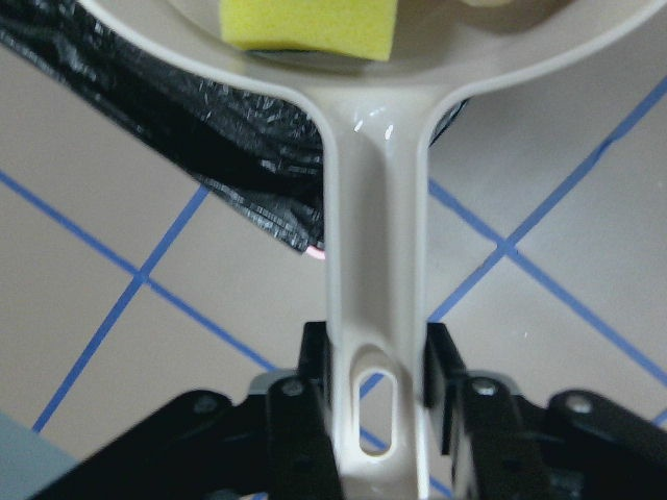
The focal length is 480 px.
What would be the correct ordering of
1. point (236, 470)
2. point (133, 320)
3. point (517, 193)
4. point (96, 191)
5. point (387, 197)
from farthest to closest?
point (133, 320) → point (96, 191) → point (517, 193) → point (387, 197) → point (236, 470)

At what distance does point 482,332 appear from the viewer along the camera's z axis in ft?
1.439

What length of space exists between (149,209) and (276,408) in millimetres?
373

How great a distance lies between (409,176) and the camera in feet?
0.480

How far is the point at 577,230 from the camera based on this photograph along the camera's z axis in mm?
406

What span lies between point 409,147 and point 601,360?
1.266 ft

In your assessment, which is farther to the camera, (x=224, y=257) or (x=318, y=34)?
(x=224, y=257)

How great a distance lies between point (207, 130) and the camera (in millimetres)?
381

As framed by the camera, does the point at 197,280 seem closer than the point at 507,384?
No

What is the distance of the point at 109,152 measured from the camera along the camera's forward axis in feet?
1.382

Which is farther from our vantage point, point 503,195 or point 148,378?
point 148,378

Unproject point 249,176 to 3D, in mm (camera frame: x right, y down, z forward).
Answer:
(-71, -58, 387)

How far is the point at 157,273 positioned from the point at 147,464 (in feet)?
1.267

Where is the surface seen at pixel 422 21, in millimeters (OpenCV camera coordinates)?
(30, -81, 171)

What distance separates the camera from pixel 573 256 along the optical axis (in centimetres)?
41.2

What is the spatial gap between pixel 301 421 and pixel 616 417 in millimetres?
65

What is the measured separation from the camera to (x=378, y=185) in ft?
0.490

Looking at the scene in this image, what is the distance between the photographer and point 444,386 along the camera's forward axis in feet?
0.395

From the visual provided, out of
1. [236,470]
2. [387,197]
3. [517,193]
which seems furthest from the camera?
[517,193]

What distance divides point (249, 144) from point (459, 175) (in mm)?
173

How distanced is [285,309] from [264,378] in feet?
1.089

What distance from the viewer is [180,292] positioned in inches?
17.78

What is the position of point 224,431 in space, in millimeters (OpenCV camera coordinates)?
(-23, 38, 99)
